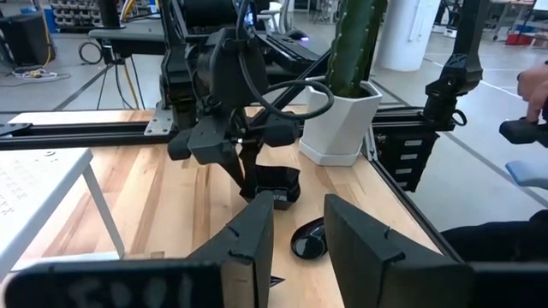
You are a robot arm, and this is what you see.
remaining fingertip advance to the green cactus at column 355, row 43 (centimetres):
37.8
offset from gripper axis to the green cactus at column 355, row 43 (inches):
4.5 to the right, 3.0 up
